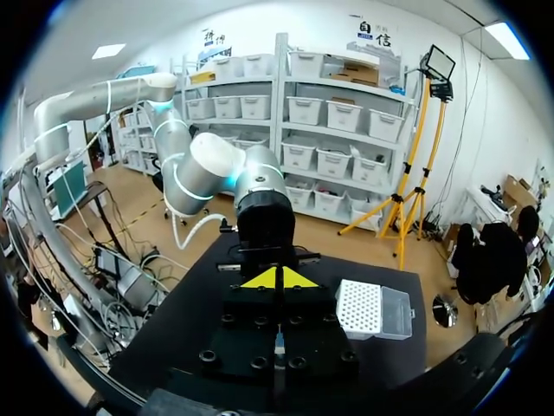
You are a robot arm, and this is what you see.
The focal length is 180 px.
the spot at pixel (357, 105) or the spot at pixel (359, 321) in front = The spot at pixel (359, 321)
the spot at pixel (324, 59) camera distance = 114.4 centimeters
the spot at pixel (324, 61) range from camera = 119.5 centimeters
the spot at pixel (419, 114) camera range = 96.1 centimeters
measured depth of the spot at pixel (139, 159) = 249.5 centimeters
